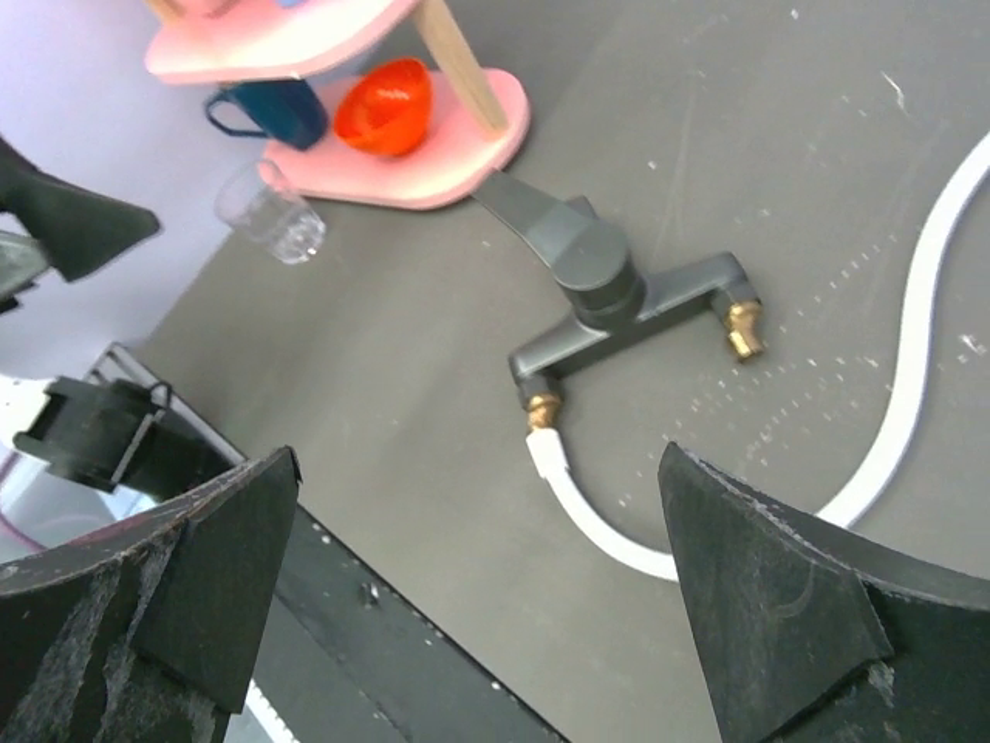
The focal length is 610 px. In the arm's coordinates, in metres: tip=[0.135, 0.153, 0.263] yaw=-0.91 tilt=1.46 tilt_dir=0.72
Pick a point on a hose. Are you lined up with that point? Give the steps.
Hose: pixel (916, 364)
Spot straight below the gripper: (679, 632)
Error right in the image ≈ 0.158 m
Error up in the image ≈ 0.128 m
Image right, in the arm's axes = (cos(yaw), sin(yaw)) = (cos(-0.91), sin(-0.91)) = (0.614, -0.790)
Image up, in the arm's axes = (-sin(yaw), cos(yaw)) = (0.790, 0.614)
Move = error right * image right + error up * image up = 0.158 * (0.614, -0.790) + 0.128 * (0.790, 0.614) = (0.198, -0.046) m
New position = tip + move = (0.135, 0.153) + (0.198, -0.046) = (0.333, 0.107) m
Distance to move = sqrt(0.198^2 + (-0.046)^2) = 0.203 m
Lined up (within 0.02 m)? 0.203 >= 0.02, so no
